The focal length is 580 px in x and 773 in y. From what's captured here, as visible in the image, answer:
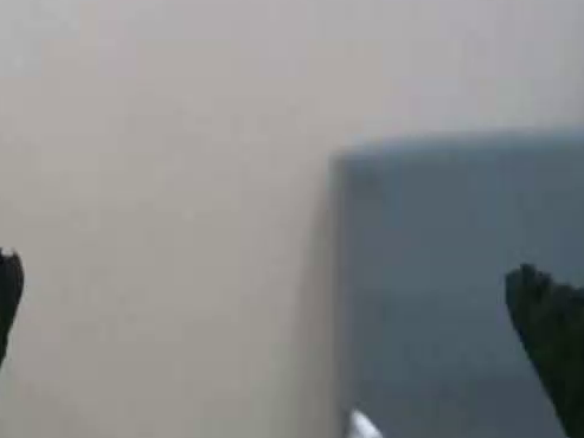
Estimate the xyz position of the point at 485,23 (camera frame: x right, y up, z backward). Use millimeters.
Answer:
(349, 269, -1147)

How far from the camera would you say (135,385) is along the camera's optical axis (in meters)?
1.079

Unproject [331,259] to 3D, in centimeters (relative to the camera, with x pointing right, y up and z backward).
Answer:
(7.0, -6.1, -113.3)

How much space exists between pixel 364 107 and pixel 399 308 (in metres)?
0.305

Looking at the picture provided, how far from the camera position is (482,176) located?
995 millimetres

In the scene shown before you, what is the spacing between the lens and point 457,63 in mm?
1145

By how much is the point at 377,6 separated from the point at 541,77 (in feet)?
1.089

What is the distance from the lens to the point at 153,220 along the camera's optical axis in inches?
42.03

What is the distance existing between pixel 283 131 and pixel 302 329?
0.947ft

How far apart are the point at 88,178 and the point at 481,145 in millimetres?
687

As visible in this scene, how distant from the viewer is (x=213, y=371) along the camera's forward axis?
1.106m

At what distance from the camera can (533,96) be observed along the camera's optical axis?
1.175 meters

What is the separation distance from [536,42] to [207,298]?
2.341 ft

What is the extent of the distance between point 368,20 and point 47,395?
0.809 metres

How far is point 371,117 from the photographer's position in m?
1.126

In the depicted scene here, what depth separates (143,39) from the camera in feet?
3.425

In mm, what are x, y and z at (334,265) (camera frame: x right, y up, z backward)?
(73, -66, -1074)

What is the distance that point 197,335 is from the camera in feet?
3.593
